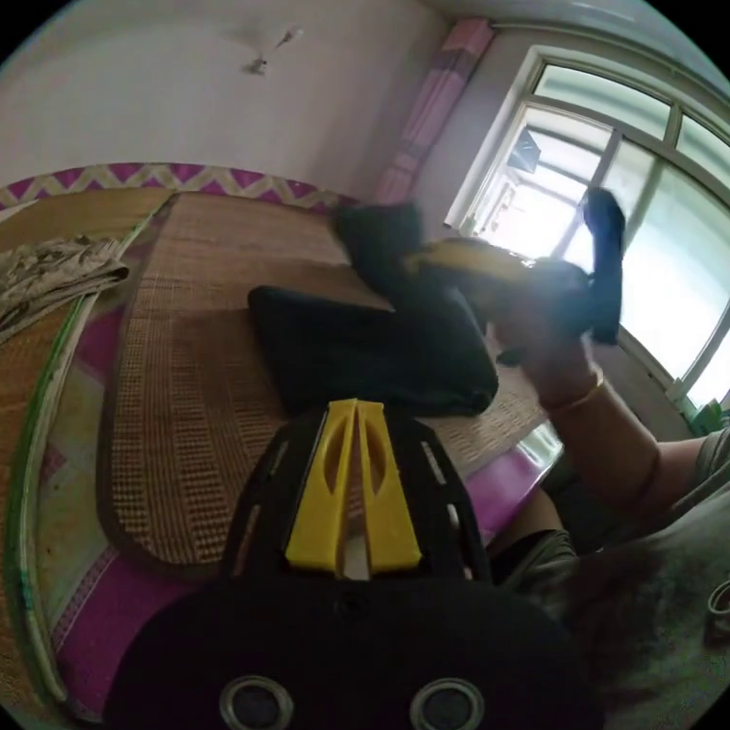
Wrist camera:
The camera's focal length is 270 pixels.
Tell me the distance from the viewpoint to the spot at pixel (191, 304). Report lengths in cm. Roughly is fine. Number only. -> 37
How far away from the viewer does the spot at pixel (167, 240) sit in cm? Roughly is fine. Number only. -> 54
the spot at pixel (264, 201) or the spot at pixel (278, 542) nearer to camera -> spot at pixel (278, 542)
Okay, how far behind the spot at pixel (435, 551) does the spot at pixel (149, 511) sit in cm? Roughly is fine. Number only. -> 9
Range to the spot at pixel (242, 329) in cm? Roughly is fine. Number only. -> 37
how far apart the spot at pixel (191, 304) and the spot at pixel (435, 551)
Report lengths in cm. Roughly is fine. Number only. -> 45
